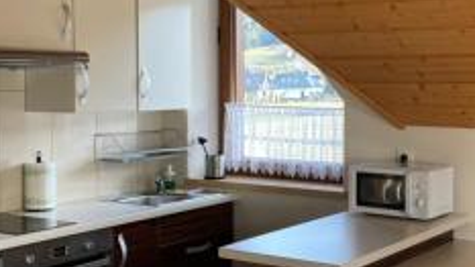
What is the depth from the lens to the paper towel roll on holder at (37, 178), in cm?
381.4
